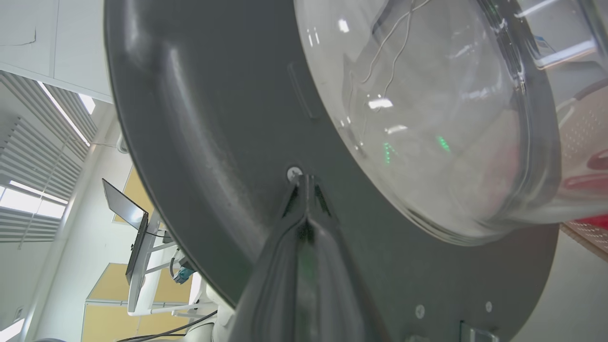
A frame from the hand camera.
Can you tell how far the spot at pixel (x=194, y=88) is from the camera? ~0.112 m
